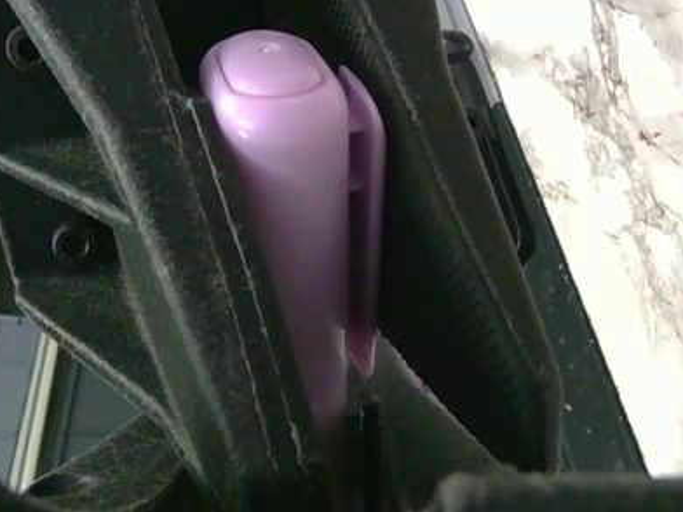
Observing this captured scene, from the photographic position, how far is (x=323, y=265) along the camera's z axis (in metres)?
0.081

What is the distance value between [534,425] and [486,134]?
0.399m

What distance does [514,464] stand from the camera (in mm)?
73

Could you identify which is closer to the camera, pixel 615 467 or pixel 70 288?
pixel 70 288

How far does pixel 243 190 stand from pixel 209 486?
1.11 inches

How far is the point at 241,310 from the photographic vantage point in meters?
0.066

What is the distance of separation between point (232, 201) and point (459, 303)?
2.5cm

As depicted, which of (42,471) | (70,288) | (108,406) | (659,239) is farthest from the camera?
(108,406)

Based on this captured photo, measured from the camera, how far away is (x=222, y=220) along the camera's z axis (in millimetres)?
69

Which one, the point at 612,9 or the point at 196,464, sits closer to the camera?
the point at 196,464

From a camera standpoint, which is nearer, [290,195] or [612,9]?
[290,195]

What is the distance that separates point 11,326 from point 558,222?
7.152ft

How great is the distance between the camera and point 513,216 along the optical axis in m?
0.410

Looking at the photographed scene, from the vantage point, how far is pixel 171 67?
0.247ft

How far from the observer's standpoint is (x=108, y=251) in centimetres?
11.4

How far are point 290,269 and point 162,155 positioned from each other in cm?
1.7

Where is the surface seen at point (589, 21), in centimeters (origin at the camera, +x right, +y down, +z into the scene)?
(12.1, -11.5, 36.6)

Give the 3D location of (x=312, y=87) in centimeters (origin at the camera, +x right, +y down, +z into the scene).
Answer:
(-0.3, -1.7, 7.5)

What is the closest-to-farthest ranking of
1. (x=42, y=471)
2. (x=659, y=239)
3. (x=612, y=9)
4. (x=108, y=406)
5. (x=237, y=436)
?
(x=237, y=436) < (x=659, y=239) < (x=612, y=9) < (x=42, y=471) < (x=108, y=406)

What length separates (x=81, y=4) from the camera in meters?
0.076

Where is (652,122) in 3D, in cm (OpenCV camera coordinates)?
(12.9, -5.6, 31.2)

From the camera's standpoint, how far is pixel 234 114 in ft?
0.241
